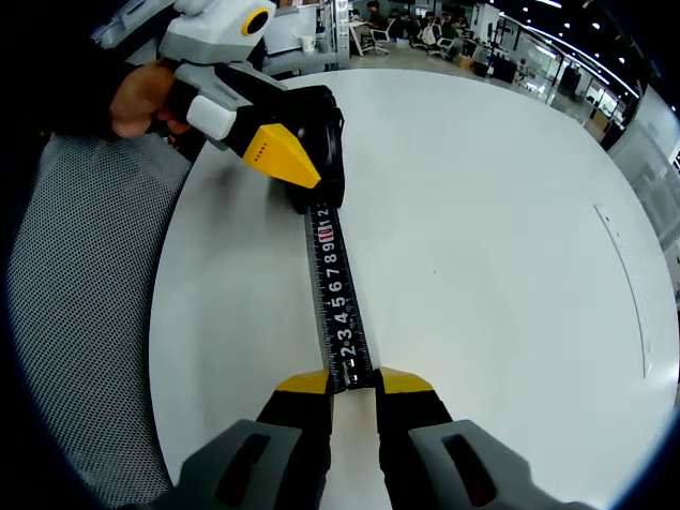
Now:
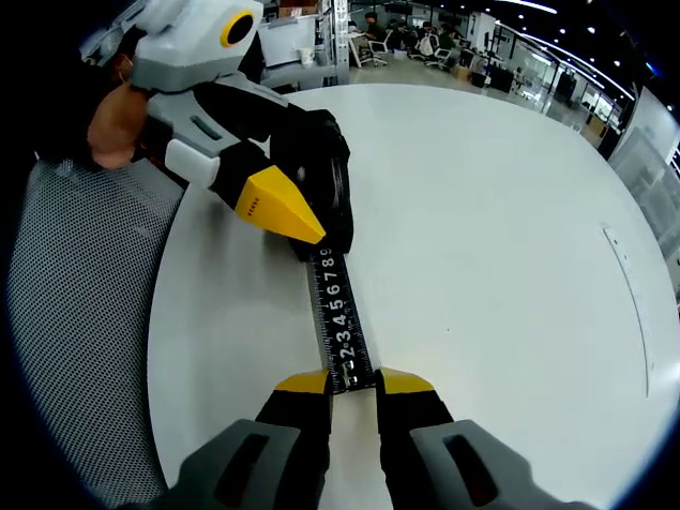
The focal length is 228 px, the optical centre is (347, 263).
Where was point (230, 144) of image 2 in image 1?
[245, 104]
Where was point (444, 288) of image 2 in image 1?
[435, 242]
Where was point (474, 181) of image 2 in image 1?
[466, 155]
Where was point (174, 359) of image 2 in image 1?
[177, 314]
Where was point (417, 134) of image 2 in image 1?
[412, 113]
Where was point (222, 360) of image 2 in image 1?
[224, 309]
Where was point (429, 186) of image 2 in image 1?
[422, 157]
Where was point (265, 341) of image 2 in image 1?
[266, 288]
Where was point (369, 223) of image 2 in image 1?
[365, 186]
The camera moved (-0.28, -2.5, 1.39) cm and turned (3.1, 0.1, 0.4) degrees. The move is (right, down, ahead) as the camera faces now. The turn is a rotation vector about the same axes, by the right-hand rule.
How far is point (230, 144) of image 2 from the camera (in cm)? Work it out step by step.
Same point in image 1: (245, 104)
Lens distortion: too large to triangulate
Depth by eye ≈ 9.5 cm
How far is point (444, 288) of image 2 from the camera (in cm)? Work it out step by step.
Same point in image 1: (435, 242)
Lens distortion: too large to triangulate
Depth by eye ≈ 14.9 cm
